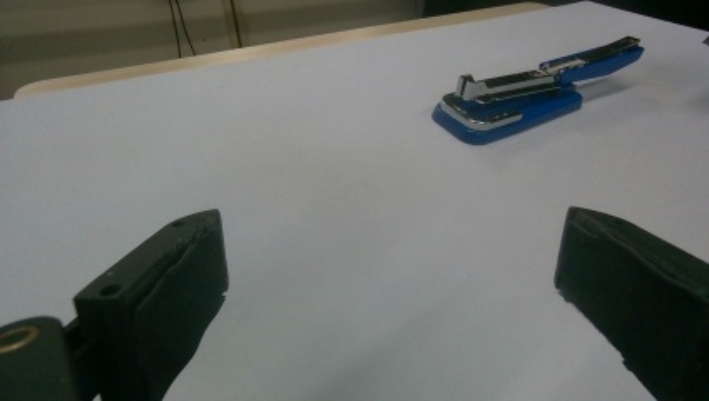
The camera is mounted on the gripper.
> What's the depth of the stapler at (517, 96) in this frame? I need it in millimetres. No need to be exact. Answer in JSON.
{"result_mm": 288}
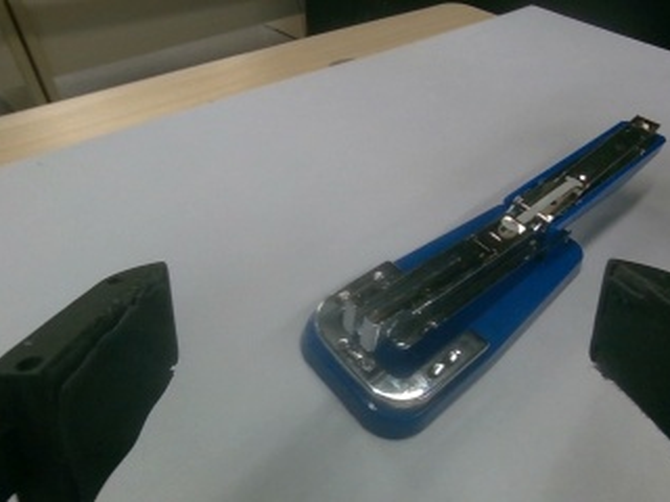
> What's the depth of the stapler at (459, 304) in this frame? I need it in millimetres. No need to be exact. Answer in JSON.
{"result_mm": 163}
